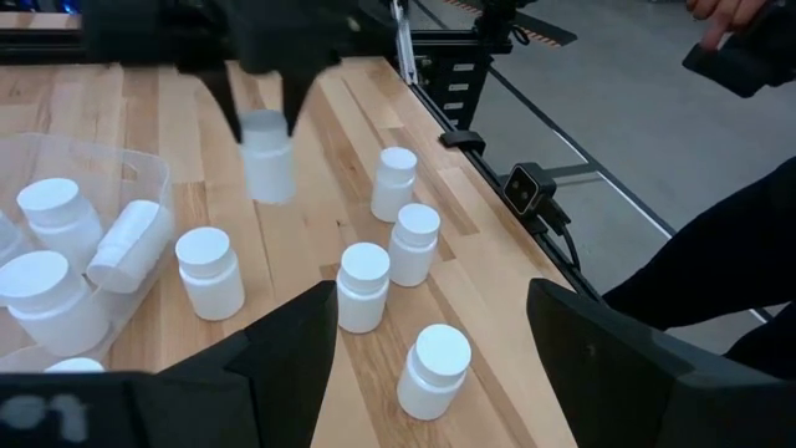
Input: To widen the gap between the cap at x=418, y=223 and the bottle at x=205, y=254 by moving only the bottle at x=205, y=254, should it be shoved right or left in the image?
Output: left
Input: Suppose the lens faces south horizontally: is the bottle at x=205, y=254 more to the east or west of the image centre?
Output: east
